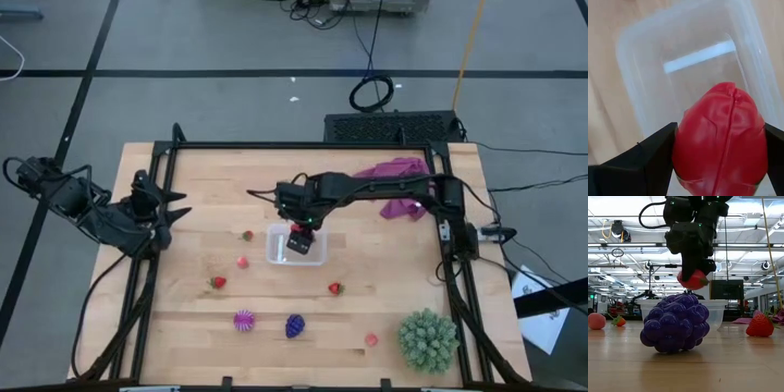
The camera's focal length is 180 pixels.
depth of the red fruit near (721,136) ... 7.0 cm
